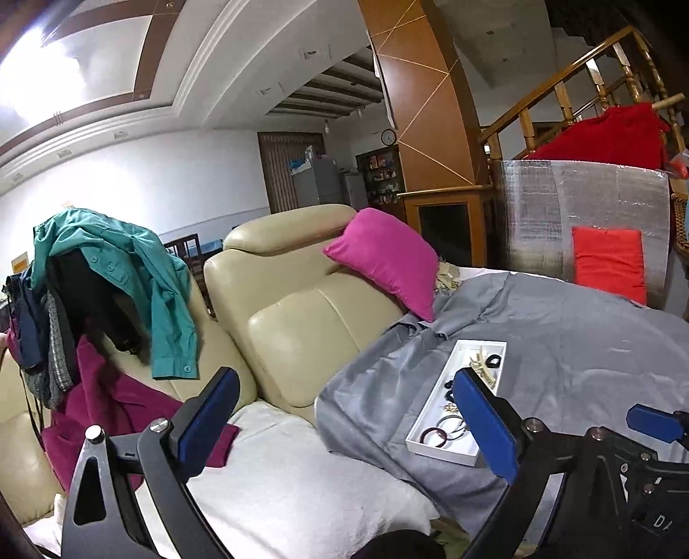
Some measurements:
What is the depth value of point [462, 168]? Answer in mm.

Somewhere near 1021 mm.

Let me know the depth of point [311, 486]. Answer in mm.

Roughly 377 mm from the viewpoint.

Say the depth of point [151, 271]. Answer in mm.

Close to 570 mm.

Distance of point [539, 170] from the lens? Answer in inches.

Looks like 35.3 in.

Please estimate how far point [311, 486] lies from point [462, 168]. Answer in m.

I get 1.270 m.

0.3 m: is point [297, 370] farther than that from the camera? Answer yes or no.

yes

